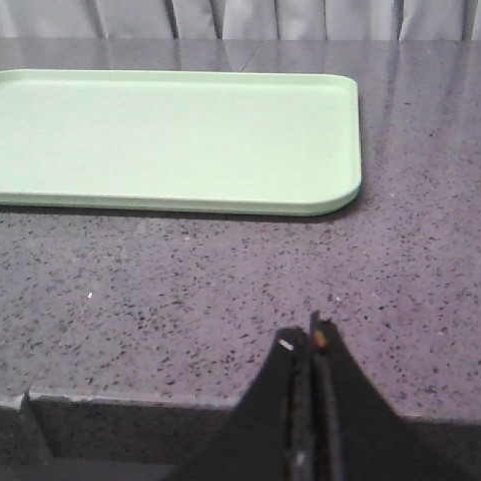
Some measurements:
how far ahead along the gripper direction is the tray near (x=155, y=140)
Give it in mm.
283 mm.
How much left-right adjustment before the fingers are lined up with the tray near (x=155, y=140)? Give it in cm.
Left 11.5 cm.
